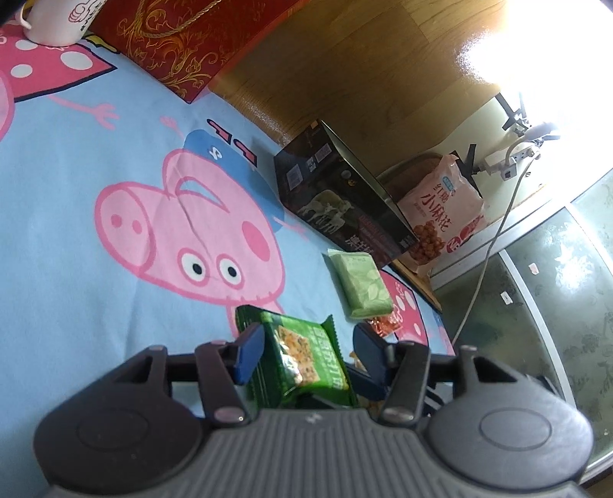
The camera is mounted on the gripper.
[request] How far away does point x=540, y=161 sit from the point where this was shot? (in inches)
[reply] 22.2 in.
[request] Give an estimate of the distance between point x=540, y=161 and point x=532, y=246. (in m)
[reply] 0.244 m.
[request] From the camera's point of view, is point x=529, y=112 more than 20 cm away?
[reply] Yep.
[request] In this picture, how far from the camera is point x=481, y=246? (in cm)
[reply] 74.2 cm.
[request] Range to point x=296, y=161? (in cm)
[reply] 32.7 cm.
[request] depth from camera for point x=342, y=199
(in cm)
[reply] 31.5 cm.
